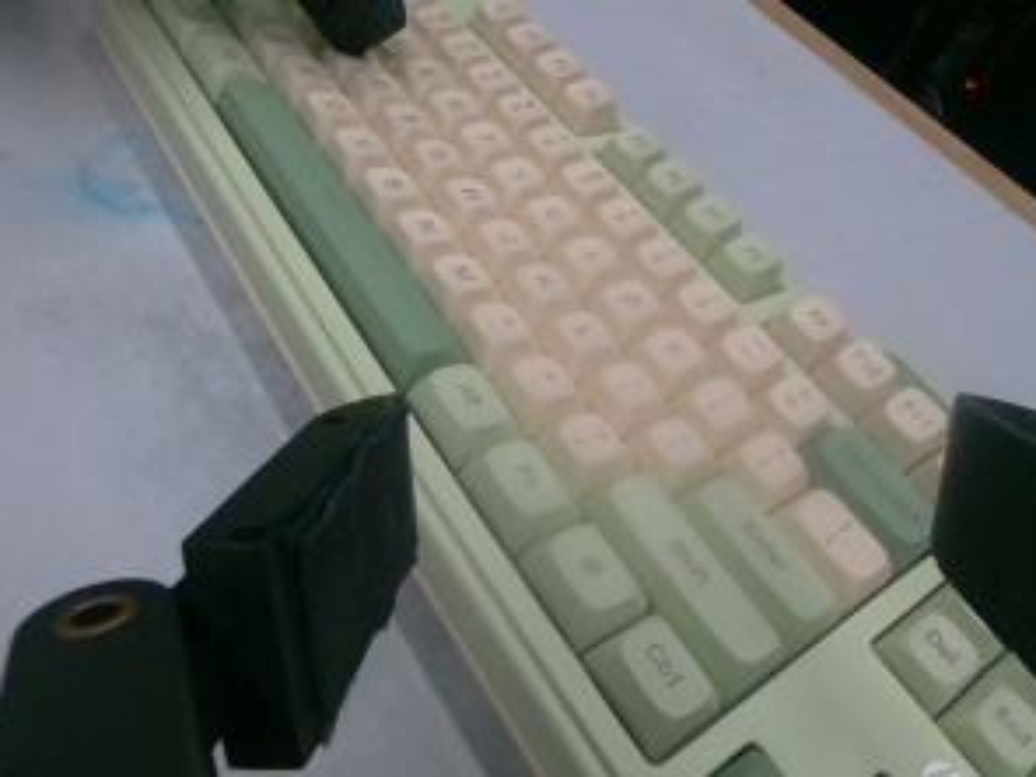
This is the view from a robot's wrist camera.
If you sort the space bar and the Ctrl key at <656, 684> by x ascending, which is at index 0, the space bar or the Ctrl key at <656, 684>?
The space bar
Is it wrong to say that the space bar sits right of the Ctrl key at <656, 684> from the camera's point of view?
Yes
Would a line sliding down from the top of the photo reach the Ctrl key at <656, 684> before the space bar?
No
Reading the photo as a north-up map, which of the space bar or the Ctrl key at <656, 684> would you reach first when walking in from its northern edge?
The space bar
